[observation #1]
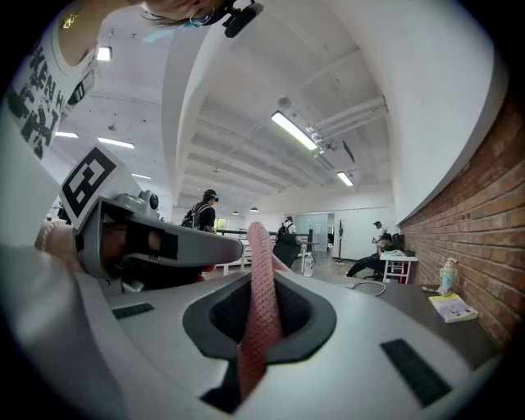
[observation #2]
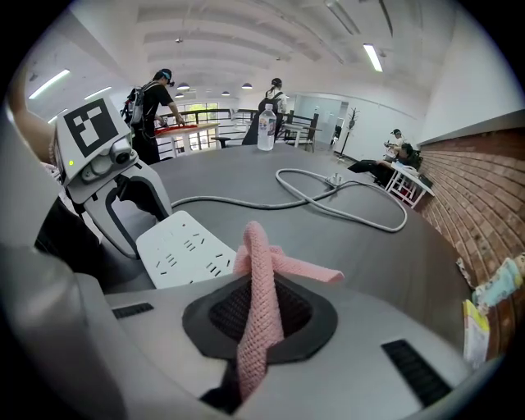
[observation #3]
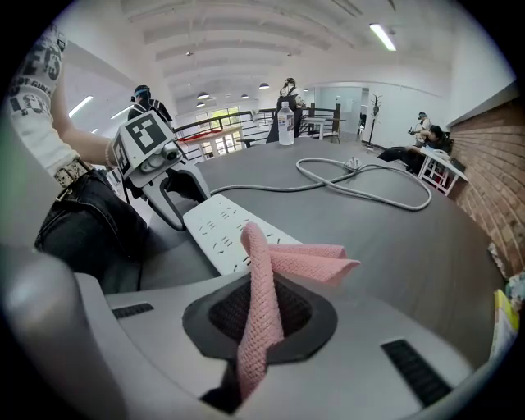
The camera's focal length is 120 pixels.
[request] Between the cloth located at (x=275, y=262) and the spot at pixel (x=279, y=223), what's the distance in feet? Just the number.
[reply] 0.3
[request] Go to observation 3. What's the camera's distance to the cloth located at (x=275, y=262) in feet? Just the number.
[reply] 0.4
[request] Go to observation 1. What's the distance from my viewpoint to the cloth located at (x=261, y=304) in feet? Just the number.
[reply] 0.2
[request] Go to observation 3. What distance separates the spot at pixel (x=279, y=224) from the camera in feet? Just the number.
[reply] 0.6
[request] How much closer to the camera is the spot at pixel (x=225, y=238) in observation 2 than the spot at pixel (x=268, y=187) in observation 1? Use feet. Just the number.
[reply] 20.0
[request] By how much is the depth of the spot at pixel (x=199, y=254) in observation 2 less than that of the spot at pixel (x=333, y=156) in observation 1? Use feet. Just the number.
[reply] 8.0
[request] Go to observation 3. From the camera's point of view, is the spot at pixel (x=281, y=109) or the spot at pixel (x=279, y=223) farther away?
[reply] spot at pixel (x=281, y=109)
